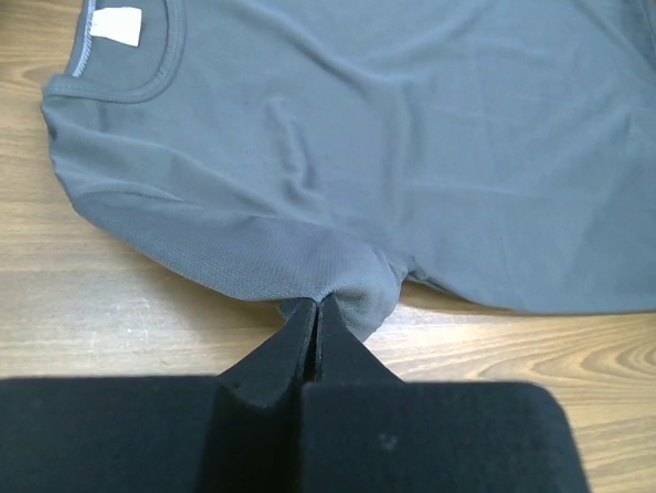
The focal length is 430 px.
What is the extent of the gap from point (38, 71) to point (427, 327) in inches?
12.25

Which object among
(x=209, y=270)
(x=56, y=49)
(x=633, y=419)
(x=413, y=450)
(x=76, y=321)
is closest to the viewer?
(x=413, y=450)

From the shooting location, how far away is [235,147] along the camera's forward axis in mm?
303

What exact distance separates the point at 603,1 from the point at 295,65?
0.38m

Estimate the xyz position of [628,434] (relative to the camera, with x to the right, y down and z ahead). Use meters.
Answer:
(0.227, 0.142, 0.316)

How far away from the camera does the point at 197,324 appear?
0.26m

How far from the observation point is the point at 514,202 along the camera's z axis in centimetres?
35.0

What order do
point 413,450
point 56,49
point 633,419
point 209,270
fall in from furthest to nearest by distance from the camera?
1. point 633,419
2. point 56,49
3. point 209,270
4. point 413,450

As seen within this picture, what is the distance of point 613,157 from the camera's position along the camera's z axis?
1.310 ft

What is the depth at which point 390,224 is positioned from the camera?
31.5 cm

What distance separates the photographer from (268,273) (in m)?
0.19

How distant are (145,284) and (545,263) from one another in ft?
0.97

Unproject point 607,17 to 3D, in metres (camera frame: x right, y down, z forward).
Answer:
(0.306, -0.250, 0.462)

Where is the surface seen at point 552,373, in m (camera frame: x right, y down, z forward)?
(0.167, 0.094, 0.315)

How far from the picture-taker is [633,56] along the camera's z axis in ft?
1.49

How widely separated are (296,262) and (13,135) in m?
0.21

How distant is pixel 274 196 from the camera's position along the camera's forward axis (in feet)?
0.97

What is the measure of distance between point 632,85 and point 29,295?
55.7 centimetres

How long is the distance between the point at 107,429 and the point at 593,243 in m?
0.41

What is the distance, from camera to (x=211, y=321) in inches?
10.45

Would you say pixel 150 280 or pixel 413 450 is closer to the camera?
pixel 413 450

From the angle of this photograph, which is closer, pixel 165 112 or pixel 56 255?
pixel 56 255

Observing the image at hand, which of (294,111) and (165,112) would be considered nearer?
(165,112)
